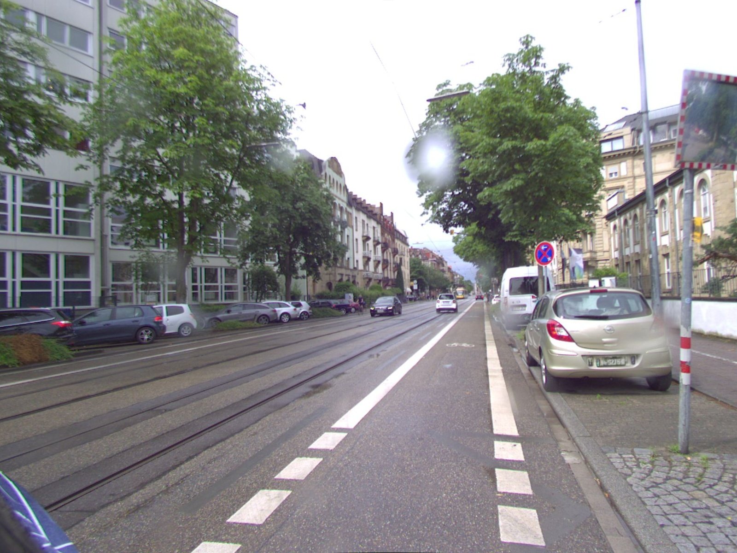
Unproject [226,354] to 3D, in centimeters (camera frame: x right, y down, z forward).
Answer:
(-377, 203, 1249)

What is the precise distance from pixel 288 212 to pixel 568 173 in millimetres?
21639

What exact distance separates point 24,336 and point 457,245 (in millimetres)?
57298

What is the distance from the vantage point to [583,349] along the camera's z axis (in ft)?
19.7

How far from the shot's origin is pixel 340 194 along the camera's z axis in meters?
66.2

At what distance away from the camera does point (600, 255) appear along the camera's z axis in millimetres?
50526

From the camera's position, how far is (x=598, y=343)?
5.99 m

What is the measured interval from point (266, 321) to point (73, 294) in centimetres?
1008

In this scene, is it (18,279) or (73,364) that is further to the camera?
(18,279)

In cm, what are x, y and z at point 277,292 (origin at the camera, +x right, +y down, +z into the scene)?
(-843, 145, 4325)

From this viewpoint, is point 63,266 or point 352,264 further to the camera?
point 352,264

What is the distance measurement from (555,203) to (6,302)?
2141cm

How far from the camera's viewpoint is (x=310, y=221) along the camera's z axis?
3816cm

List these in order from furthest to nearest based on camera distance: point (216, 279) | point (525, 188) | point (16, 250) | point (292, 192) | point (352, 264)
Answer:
point (352, 264) → point (216, 279) → point (292, 192) → point (16, 250) → point (525, 188)

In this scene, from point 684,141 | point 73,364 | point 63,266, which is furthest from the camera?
point 63,266

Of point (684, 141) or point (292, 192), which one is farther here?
point (292, 192)

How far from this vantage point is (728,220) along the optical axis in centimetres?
1796

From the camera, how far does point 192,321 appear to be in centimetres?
2058

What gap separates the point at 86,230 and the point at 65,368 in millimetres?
17592

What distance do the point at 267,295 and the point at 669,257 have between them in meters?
31.8

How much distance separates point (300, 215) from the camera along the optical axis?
112ft

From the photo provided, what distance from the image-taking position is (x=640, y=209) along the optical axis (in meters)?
33.1

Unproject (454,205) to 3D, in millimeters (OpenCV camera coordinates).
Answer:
(6695, -5378, 35316)
